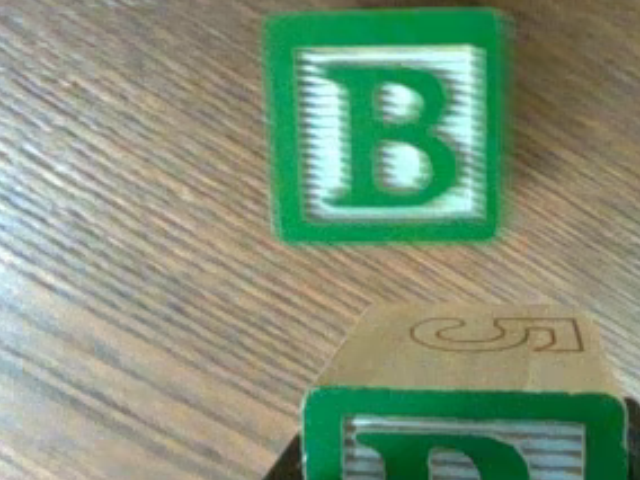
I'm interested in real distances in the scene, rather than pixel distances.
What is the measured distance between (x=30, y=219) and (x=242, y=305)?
41mm

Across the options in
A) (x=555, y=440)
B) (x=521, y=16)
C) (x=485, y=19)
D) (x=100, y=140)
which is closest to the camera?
(x=555, y=440)

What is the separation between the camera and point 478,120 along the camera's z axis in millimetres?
91

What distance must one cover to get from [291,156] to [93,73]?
0.173ft

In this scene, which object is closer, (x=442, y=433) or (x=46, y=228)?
(x=442, y=433)

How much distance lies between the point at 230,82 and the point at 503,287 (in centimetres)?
5.9

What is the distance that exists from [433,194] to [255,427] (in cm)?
6.9

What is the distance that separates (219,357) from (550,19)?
8.4 centimetres

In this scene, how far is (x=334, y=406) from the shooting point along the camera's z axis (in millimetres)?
63

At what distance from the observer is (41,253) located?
143mm

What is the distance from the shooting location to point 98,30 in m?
0.13

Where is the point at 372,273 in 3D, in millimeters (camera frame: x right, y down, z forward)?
(10, 6, 131)

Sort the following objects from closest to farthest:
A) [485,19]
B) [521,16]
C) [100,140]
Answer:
[485,19] → [521,16] → [100,140]

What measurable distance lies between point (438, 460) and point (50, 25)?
4.15 inches

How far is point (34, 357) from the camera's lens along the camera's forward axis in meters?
0.15

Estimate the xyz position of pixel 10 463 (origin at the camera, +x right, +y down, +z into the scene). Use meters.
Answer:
(-0.058, 0.042, 0.155)

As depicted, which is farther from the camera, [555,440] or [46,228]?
[46,228]

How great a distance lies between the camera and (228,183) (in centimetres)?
13.3

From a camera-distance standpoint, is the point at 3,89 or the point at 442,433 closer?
the point at 442,433

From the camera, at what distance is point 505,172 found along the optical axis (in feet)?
0.40

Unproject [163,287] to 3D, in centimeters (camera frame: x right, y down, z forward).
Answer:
(-2.7, 0.8, 14.0)

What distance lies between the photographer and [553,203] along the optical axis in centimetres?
12.1

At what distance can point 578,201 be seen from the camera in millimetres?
120
